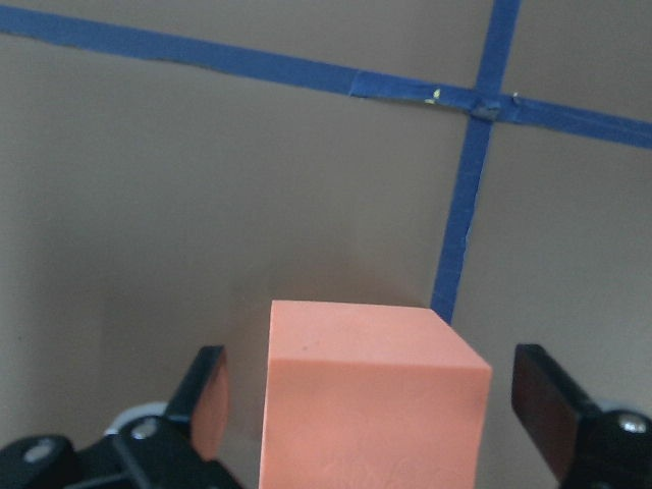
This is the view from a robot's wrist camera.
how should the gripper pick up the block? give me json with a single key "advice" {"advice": "line the jaws up with two opposite sides, then close gently until it's held firmly"}
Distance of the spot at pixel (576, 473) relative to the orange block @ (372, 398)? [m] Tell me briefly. They're about 0.054 m apart.
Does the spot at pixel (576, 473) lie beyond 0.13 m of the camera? no
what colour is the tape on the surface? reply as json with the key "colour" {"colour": "blue"}
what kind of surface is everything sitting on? a plain, flat greyish surface
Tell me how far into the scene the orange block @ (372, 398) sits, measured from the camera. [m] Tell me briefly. Maybe 0.125 m.
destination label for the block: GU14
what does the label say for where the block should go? the label says the block should go to GU14.
